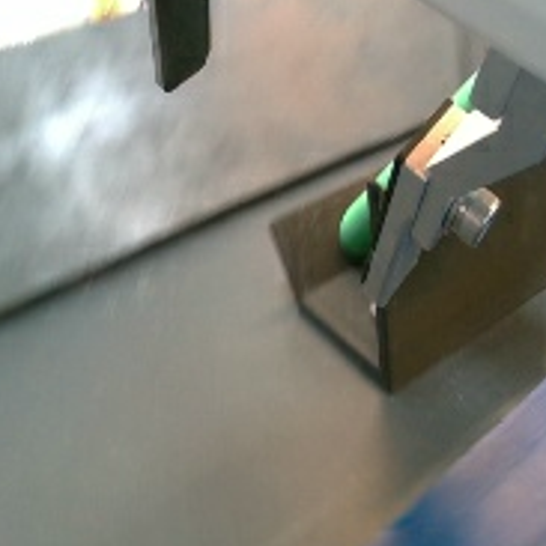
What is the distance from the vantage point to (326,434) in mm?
205

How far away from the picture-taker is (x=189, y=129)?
42.2cm

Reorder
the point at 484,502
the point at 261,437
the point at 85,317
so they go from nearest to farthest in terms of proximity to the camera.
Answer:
the point at 484,502, the point at 261,437, the point at 85,317

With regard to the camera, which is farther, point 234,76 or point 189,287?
point 234,76

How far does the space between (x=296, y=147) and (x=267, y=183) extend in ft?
0.15

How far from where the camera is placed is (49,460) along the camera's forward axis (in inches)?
8.71

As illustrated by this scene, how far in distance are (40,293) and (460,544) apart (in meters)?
0.33

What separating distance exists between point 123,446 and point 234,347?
7.3 centimetres

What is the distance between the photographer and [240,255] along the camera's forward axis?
0.35 m

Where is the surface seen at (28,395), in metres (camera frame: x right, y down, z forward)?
(-0.143, 0.054, 0.265)

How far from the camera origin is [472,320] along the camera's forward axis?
23.1cm

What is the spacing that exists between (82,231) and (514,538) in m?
0.34

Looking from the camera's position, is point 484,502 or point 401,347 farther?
point 401,347

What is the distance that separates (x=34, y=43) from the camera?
418mm

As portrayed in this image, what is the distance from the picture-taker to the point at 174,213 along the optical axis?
39.1 centimetres

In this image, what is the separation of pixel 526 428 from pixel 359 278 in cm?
16.3

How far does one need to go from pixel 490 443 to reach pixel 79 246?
326mm

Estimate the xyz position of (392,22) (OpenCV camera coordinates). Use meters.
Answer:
(0.134, -0.213, 0.528)

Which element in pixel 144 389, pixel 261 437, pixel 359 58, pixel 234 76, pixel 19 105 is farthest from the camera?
pixel 359 58

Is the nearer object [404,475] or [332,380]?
[404,475]

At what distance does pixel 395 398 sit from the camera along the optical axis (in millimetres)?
214

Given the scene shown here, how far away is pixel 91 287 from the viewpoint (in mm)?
360

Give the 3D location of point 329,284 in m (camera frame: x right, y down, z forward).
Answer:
(0.033, 0.005, 0.280)
